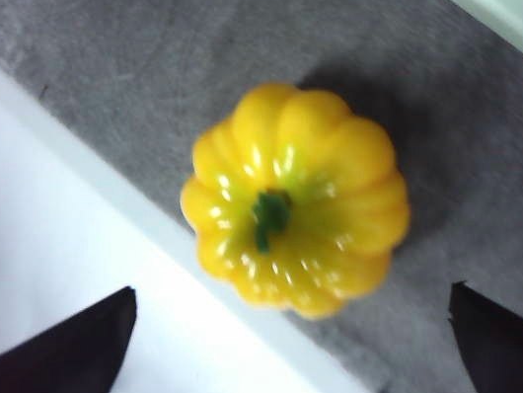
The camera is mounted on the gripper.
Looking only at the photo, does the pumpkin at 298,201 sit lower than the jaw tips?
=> no
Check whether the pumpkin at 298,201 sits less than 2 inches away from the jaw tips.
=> yes
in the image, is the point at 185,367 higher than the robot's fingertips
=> no
